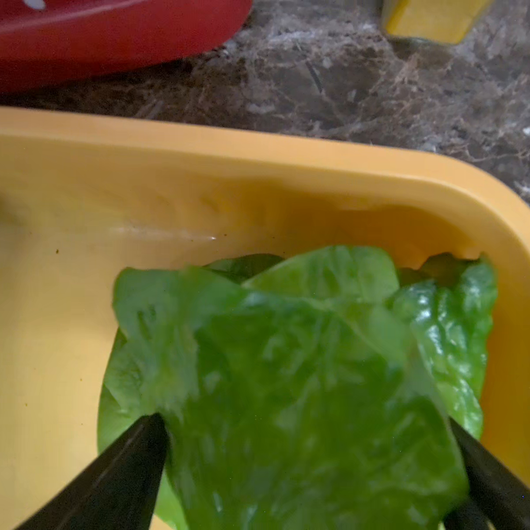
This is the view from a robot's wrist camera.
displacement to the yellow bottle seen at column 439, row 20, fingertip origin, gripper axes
0.07 m to the right; 0.12 m up; 0.11 m forward
